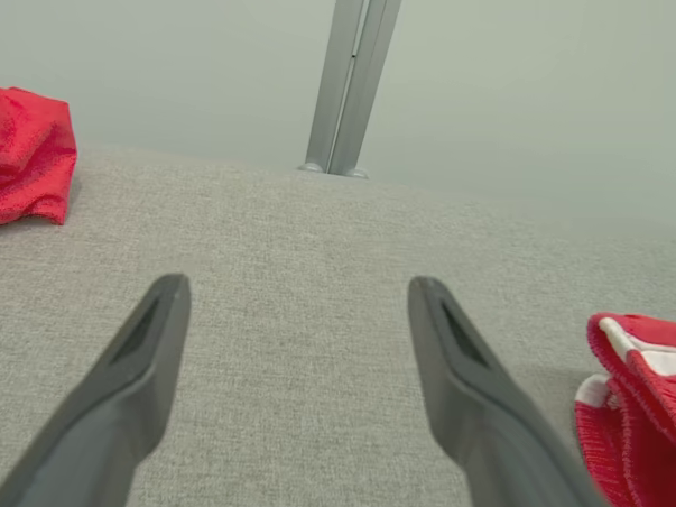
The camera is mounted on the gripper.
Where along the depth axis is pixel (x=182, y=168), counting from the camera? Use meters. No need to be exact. I'd say 0.40 meters.
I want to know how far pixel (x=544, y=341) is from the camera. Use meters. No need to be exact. Roughly 0.30 meters.
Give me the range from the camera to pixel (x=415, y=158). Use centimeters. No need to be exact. Depth: 78 centimeters.
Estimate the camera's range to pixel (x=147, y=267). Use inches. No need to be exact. I'd say 11 inches.
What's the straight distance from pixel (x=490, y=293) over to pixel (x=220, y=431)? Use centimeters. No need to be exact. approx 18 centimeters
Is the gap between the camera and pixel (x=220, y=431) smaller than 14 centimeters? no
